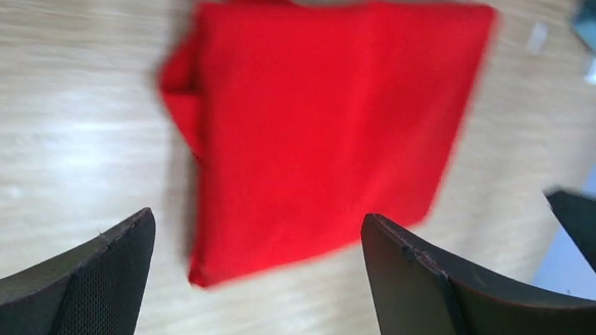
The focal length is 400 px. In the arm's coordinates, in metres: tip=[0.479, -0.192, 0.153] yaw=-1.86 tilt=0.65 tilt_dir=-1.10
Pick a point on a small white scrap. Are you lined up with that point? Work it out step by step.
Small white scrap: at (540, 31)
Where the gripper would land if lowered straight down: (159, 112)
Error right in the image: about 0.403 m
Error up in the image: about 0.030 m
Image right, in the arm's axes = (cos(yaw), sin(yaw)) = (cos(-1.86), sin(-1.86)) = (-0.285, -0.958)
Image up, in the arm's axes = (-sin(yaw), cos(yaw)) = (0.958, -0.285)
Move = error right * image right + error up * image up = 0.403 * (-0.285, -0.958) + 0.030 * (0.958, -0.285) = (-0.086, -0.395) m
Target = tip + move = (0.479, -0.192) + (-0.086, -0.395) = (0.393, -0.587) m
Distance to move = sqrt((-0.086)^2 + (-0.395)^2) = 0.404 m
Lined up (within 0.02 m)? 0.404 >= 0.02, so no
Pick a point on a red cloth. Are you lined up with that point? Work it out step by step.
Red cloth: at (317, 114)
Where the gripper would land if lowered straight down: (159, 112)
Error right in the image: about 0.107 m
Error up in the image: about -0.011 m
Image right, in the arm's axes = (cos(yaw), sin(yaw)) = (cos(-1.86), sin(-1.86)) = (-0.285, -0.958)
Image up, in the arm's axes = (-sin(yaw), cos(yaw)) = (0.958, -0.285)
Move = error right * image right + error up * image up = 0.107 * (-0.285, -0.958) + (-0.011) * (0.958, -0.285) = (-0.041, -0.099) m
Target = tip + move = (0.479, -0.192) + (-0.041, -0.099) = (0.438, -0.291) m
Distance to move = sqrt((-0.041)^2 + (-0.099)^2) = 0.107 m
Lined up (within 0.02 m)? 0.107 >= 0.02, so no
